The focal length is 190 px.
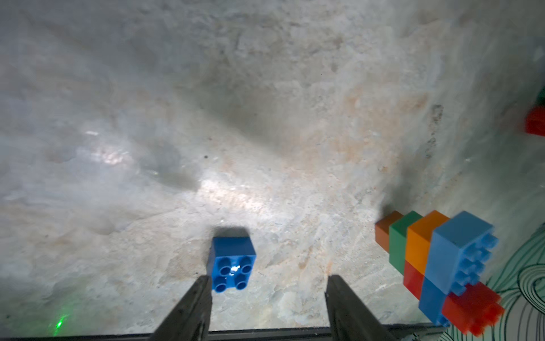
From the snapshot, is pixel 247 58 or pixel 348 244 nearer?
pixel 247 58

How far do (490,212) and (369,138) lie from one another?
0.350m

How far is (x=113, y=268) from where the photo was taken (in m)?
0.131

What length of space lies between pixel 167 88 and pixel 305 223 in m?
0.146

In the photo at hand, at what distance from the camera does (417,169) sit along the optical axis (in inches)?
8.14

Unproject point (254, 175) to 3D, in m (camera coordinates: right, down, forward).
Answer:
(-0.010, 0.001, 0.140)

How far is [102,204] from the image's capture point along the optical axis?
11.2 centimetres

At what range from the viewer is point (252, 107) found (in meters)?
0.120

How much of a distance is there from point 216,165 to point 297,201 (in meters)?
0.076

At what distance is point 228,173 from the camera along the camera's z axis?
0.132 metres

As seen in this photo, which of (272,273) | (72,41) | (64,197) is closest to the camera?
(72,41)

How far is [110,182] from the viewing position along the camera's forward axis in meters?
0.109

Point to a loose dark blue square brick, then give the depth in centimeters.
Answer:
(231, 260), 13.9 centimeters

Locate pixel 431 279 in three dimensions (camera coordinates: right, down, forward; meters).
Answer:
(0.147, 0.089, 0.172)

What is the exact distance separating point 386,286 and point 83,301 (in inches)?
14.50

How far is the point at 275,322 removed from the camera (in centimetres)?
23.1

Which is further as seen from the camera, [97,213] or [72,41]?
[97,213]

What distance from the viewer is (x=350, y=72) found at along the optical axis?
0.438 ft
